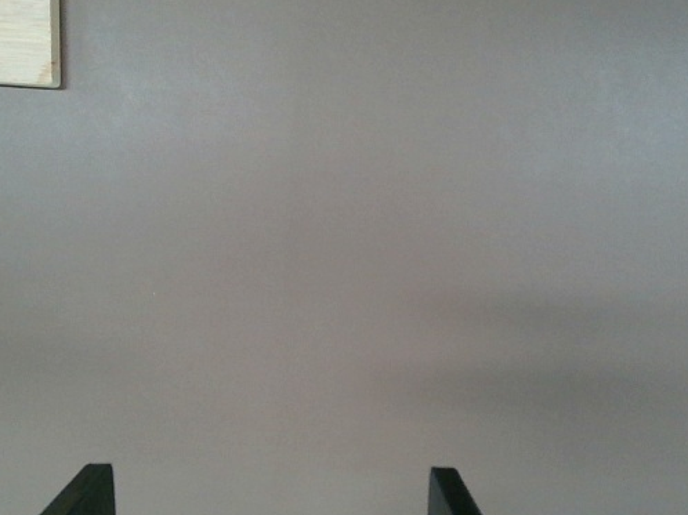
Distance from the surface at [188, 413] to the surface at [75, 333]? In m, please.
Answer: Approx. 0.153 metres
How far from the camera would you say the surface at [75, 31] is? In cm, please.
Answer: Approx. 51.8 centimetres
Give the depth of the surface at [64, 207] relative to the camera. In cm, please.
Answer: Approx. 54.5 centimetres
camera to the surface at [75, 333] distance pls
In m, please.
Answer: Approx. 0.567 metres
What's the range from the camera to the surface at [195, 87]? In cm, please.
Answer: Approx. 52.8 centimetres
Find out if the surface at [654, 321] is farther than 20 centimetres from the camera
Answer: Yes
